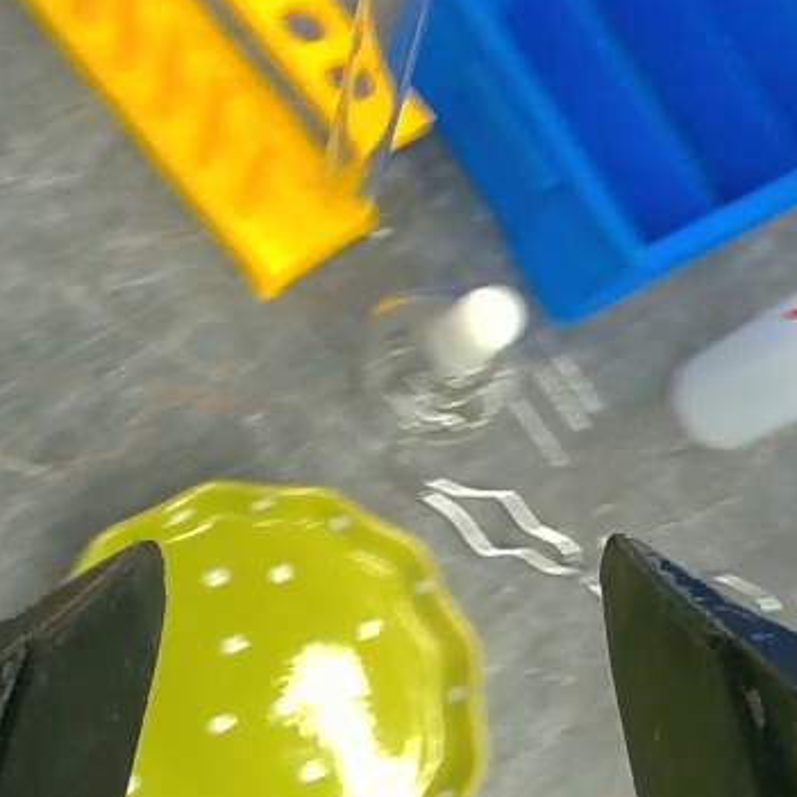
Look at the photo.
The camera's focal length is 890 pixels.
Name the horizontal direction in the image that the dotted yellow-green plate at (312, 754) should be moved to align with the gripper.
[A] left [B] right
B
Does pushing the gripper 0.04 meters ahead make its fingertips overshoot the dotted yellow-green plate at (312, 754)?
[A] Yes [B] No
B
